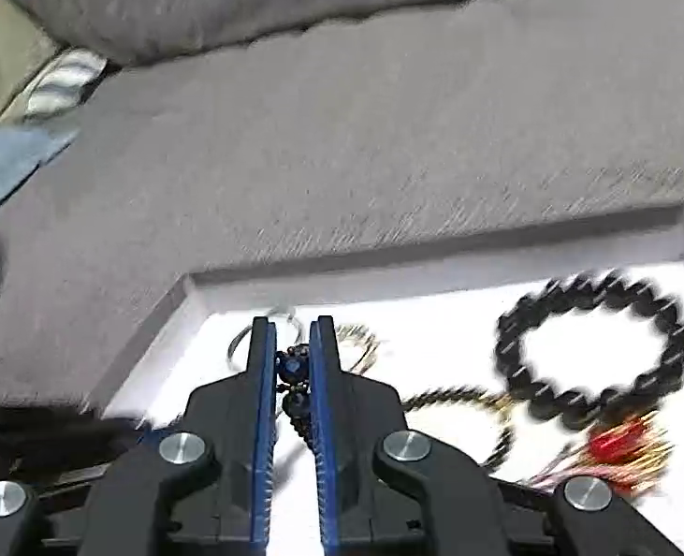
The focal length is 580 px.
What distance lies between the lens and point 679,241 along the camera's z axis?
0.777ft

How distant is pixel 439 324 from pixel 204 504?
8.64 inches

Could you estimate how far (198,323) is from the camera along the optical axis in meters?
0.36

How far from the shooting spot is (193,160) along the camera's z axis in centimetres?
56.5

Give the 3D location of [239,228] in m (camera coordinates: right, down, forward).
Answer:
(-0.078, -0.037, 0.430)

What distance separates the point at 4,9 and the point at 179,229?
0.93m

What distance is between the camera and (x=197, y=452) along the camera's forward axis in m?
0.08

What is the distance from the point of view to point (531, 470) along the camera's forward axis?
0.670ft

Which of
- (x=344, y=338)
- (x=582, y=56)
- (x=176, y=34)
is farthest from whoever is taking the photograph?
(x=176, y=34)

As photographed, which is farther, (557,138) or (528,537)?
(557,138)

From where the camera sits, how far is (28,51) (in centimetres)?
98.7

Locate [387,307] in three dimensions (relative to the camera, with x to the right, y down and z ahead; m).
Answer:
(0.024, 0.016, 0.308)

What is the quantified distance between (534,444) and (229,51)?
0.80 m

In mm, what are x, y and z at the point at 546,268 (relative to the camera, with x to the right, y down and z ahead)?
(100, -3, 271)

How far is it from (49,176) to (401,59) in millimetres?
497

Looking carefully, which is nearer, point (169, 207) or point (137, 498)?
point (137, 498)

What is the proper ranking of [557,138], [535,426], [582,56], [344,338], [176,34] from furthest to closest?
[176,34] > [582,56] > [557,138] > [344,338] > [535,426]

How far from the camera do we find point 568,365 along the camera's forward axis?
234 mm

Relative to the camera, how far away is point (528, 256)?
0.27 m

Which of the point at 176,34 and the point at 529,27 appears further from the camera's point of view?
the point at 176,34

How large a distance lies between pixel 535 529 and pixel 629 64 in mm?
434

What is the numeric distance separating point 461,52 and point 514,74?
0.310 ft

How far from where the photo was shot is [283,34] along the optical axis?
0.80m
